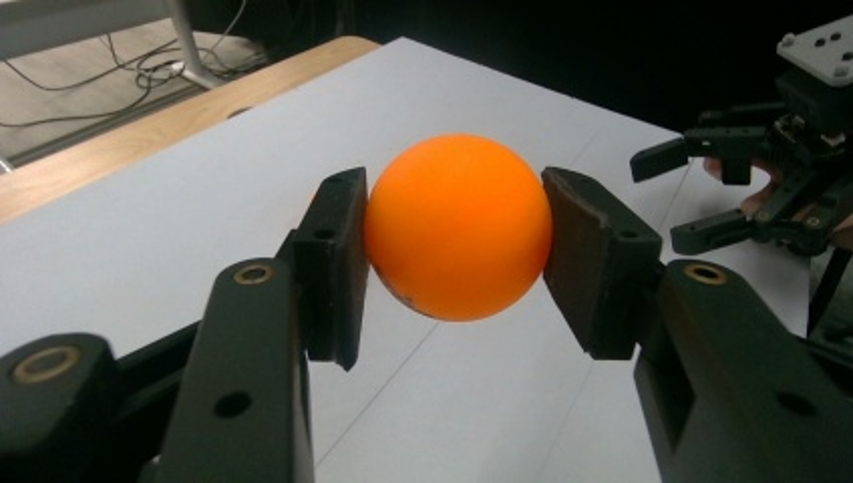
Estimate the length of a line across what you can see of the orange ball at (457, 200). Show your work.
Real size ≈ 4.5 cm
Edges: (457, 135), (457, 320)
Apparent size = 320 − 135 = 185 px
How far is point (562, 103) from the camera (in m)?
0.50
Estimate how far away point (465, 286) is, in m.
0.10
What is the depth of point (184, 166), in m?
0.38
